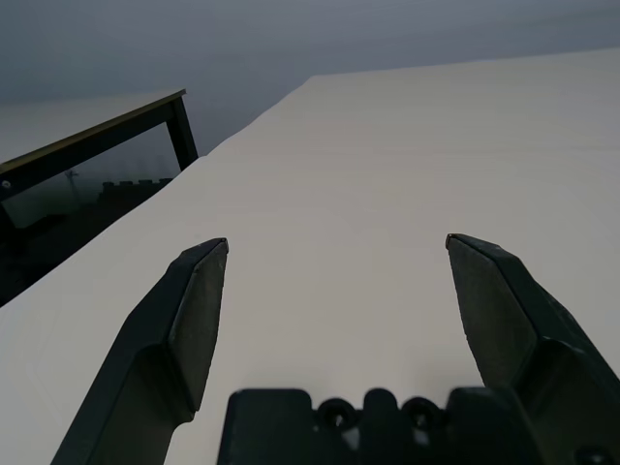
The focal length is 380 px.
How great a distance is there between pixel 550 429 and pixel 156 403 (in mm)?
80

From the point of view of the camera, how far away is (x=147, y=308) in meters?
0.08

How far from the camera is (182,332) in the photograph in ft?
0.27

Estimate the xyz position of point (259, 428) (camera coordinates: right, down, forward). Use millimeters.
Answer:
(-8, 30, 59)

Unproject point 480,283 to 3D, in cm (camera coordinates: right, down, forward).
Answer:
(4.6, 1.3, 10.4)

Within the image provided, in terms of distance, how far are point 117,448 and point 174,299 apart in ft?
0.10

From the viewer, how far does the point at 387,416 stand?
0.200 feet

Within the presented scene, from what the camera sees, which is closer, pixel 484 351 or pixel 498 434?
pixel 498 434

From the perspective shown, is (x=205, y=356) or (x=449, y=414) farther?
(x=205, y=356)

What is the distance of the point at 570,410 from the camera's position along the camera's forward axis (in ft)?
0.24

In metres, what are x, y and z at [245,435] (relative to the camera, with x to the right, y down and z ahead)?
(-0.010, 0.031, 0.058)

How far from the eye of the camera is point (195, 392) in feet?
0.28

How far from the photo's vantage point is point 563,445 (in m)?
0.07

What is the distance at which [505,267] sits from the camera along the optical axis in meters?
0.10

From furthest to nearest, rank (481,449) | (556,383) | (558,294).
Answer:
(558,294), (556,383), (481,449)

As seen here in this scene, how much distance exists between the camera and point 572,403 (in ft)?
0.24

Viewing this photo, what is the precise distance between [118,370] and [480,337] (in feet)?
0.28

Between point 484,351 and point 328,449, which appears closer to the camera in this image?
point 328,449

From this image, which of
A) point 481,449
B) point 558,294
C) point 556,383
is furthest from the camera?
point 558,294

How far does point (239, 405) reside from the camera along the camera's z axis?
0.06 metres

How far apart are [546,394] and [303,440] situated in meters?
0.06

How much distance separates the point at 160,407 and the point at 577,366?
0.08m
